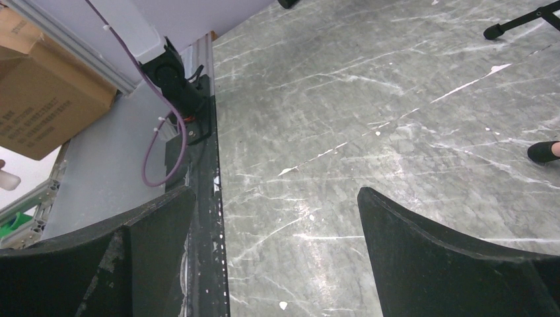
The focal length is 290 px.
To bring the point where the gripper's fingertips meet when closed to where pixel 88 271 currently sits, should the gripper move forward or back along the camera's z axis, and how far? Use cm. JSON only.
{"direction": "back", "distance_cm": 7.7}

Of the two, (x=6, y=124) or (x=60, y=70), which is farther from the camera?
(x=6, y=124)

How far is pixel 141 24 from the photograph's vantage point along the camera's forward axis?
0.457 m

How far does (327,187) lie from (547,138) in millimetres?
236

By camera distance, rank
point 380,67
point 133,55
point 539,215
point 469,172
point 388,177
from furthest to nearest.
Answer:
1. point 133,55
2. point 380,67
3. point 388,177
4. point 469,172
5. point 539,215

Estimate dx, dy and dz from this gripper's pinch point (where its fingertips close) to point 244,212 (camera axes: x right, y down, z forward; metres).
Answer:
(-0.055, 0.063, 0.271)

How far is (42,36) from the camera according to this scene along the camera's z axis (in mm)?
712

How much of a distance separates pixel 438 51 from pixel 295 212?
30.6cm

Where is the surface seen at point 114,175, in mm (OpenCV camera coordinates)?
(-386, 41, 644)

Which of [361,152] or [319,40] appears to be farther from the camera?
[319,40]

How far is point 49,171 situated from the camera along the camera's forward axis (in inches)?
33.12

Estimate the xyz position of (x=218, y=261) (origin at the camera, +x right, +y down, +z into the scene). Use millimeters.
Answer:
(-92, 145, 396)

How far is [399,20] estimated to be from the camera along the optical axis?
47.6 centimetres

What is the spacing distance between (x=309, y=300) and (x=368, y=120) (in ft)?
0.800

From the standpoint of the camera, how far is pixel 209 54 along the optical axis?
734 millimetres

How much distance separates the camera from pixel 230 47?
70.2cm

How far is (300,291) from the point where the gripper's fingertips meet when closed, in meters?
0.222

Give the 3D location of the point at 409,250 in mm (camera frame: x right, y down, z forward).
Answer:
(38, 29, 87)

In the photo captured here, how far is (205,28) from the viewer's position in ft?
2.574

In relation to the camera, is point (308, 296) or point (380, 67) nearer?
point (308, 296)

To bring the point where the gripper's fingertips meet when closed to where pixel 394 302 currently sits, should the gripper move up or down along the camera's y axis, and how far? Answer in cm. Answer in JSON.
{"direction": "down", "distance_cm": 3.2}

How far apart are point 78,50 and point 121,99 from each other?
161 mm

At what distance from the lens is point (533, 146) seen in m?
0.279

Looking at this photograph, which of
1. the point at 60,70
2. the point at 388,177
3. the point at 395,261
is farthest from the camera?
the point at 60,70

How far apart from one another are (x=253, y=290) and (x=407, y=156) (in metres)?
0.251

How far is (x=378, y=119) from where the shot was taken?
1.296 ft

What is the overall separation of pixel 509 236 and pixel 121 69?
3.083 ft
